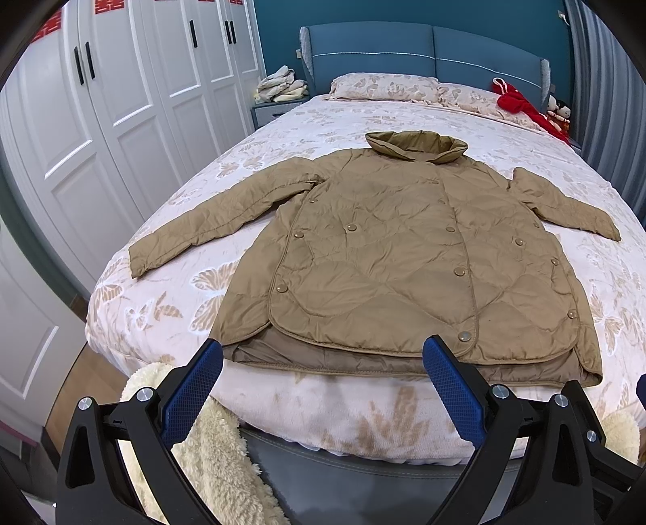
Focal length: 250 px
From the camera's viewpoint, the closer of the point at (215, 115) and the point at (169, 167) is the point at (169, 167).
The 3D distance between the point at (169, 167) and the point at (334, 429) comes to 1417 millimeters.
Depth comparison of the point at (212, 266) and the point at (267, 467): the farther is the point at (212, 266).
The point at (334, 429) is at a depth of 214 millimeters.
